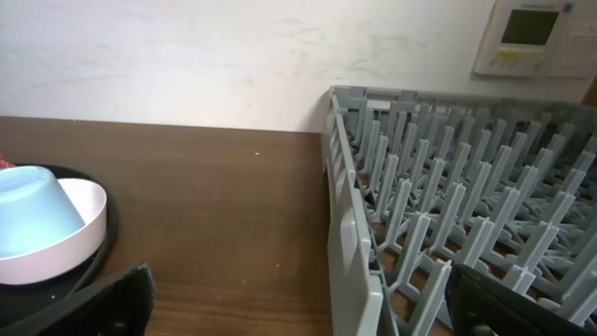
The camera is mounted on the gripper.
**To drop the light-blue cup out of the shot soonest, which way should the camera pan, left or right?**
right

**Suppose I mirror this picture across its horizontal axis. Would the light-blue cup then appear on the left or right?**
left

**Which border of the frame, left or right, lies nearest the white bowl @ (32, 267)?**
left

